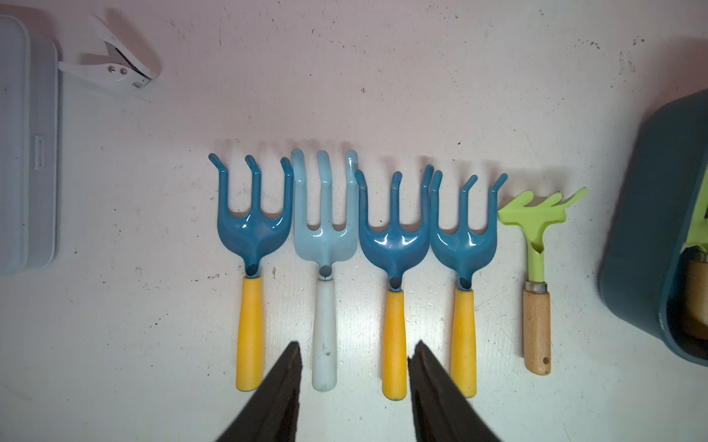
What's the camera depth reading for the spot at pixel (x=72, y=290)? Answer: 24.1 cm
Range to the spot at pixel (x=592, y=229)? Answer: 26.9 cm
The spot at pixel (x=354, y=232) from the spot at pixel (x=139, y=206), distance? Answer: 21.0 cm
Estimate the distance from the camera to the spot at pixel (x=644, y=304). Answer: 23.0 cm
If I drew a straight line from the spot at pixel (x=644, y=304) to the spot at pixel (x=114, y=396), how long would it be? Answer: 52.2 cm
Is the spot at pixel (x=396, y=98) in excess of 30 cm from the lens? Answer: no
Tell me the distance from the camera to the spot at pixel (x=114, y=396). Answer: 24.9 cm
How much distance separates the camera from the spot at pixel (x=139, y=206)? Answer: 24.0 cm
